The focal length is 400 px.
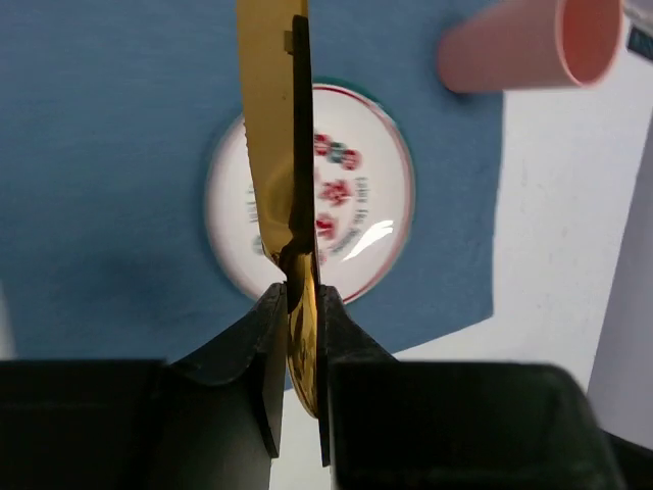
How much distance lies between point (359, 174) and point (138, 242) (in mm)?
199

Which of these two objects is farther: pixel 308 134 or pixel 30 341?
pixel 30 341

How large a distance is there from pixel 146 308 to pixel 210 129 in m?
0.147

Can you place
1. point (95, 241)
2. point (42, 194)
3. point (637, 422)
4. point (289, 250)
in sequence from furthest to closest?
1. point (637, 422)
2. point (95, 241)
3. point (42, 194)
4. point (289, 250)

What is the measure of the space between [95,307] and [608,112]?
67.2 centimetres

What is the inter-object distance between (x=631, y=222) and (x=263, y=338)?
0.772 metres

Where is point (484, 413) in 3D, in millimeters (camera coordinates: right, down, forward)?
(13, 13, 32)

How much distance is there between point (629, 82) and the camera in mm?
566

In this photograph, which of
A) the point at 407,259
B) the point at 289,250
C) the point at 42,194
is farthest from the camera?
the point at 407,259

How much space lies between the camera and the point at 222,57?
0.972ft

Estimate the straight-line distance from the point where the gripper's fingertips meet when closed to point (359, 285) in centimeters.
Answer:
24.1

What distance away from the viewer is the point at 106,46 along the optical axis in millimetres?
261

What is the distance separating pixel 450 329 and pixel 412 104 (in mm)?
266

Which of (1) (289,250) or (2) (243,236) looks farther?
(2) (243,236)

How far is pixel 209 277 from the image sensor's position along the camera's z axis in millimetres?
327

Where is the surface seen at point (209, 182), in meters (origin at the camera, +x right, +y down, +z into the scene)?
(-0.085, -0.052, 0.311)

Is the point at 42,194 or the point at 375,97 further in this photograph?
the point at 375,97

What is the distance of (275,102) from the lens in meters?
0.108

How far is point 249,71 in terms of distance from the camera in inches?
4.12

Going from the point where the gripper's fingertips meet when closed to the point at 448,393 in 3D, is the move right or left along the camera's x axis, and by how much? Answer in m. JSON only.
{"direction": "right", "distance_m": 0.016}

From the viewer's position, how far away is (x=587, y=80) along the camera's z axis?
316 mm

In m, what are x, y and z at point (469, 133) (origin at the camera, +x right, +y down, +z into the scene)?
(0.164, -0.126, 0.433)

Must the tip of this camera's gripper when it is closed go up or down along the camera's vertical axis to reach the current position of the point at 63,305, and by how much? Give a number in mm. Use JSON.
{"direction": "down", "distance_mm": 24}

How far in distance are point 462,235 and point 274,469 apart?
1.061ft

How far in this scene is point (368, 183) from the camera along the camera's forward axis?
380 millimetres

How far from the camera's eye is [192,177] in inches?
11.96

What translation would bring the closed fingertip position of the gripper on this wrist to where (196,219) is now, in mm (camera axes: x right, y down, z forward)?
(-90, -39, 163)
